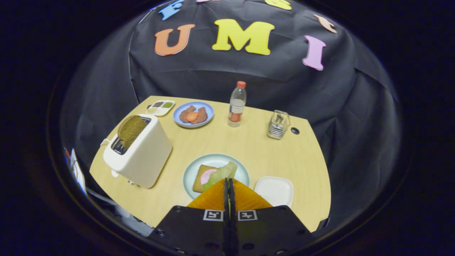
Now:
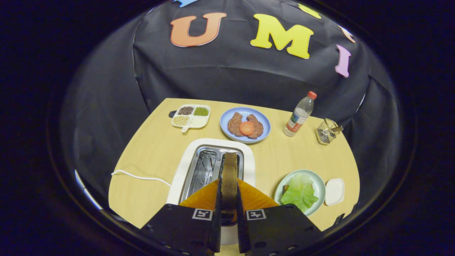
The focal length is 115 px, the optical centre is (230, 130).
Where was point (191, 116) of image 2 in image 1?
[159, 108]
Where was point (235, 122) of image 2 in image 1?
[186, 112]
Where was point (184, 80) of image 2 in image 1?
[164, 82]
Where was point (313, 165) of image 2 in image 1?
[248, 155]
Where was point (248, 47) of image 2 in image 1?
[211, 51]
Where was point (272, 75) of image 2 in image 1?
[233, 74]
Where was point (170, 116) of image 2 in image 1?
[147, 108]
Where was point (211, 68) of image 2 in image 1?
[183, 71]
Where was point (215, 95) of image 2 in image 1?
[187, 93]
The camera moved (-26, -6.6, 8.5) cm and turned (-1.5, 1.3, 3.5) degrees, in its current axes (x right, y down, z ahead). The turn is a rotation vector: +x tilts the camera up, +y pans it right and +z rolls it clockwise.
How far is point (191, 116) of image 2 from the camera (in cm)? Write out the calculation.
Same point in image 1: (159, 108)
Lens distortion: too large to triangulate
Estimated depth ≈ 43.9 cm
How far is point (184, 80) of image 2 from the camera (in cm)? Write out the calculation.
Same point in image 1: (164, 82)
Lens distortion: too large to triangulate
Estimated depth ≈ 56.2 cm
